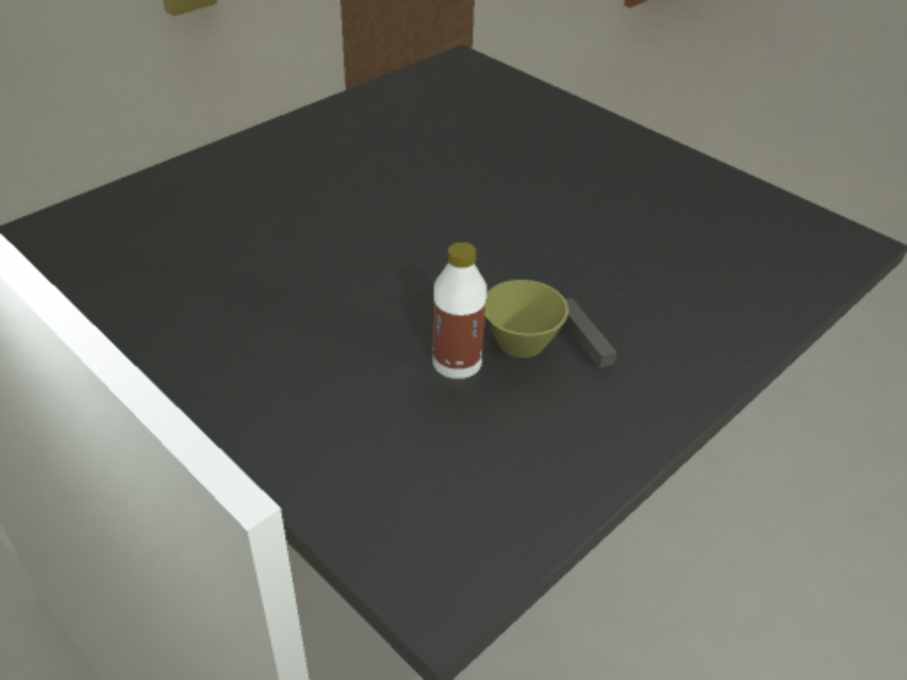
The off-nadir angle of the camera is 48°.
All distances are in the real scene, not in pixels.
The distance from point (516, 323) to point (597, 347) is 11.2 centimeters.
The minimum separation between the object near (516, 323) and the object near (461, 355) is 0.7 centimeters.
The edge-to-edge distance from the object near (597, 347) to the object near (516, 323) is 2.7 centimeters.
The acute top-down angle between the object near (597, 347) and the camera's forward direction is 25°.
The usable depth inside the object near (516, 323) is 5.4 centimeters.
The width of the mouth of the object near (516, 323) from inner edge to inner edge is 9.8 centimeters.
